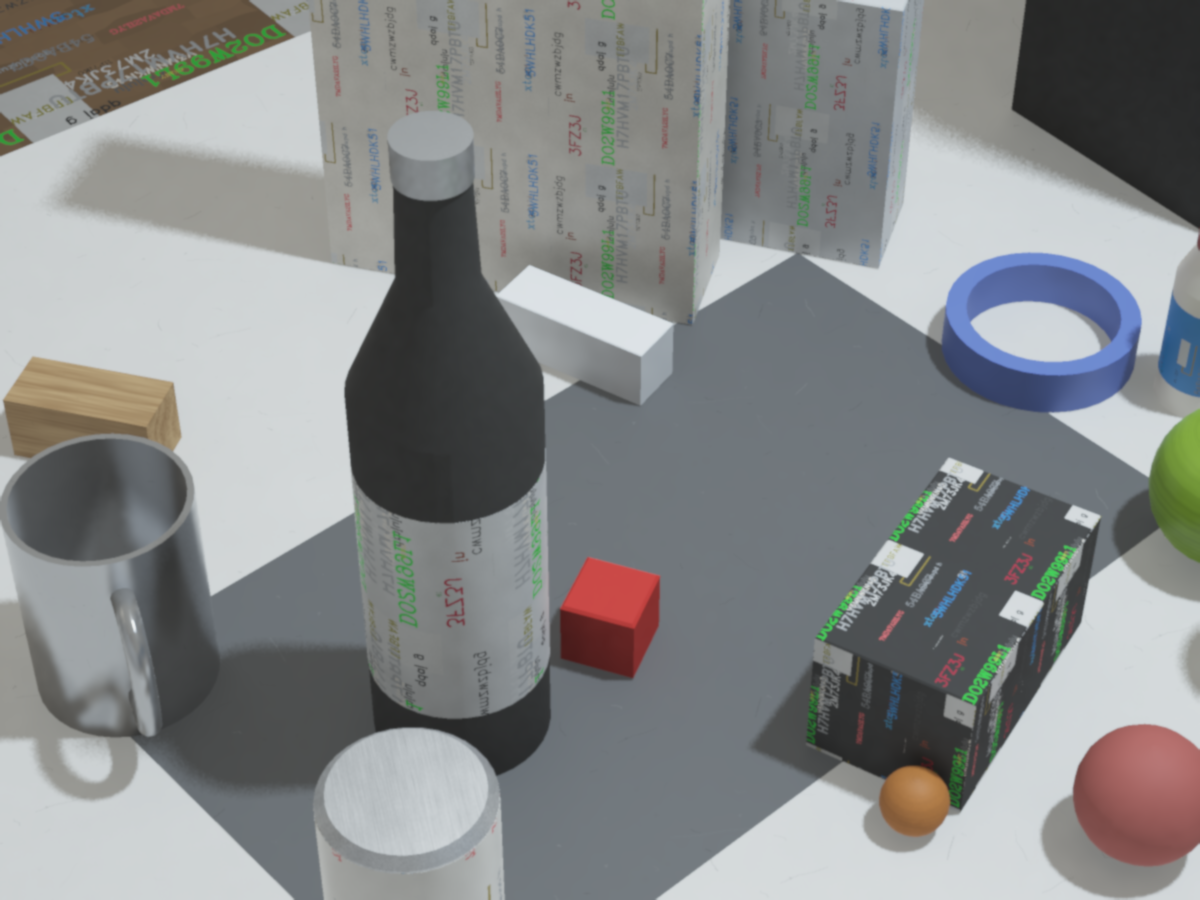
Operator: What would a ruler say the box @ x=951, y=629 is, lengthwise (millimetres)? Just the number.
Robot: 143
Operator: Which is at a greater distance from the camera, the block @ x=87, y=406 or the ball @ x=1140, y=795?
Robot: block
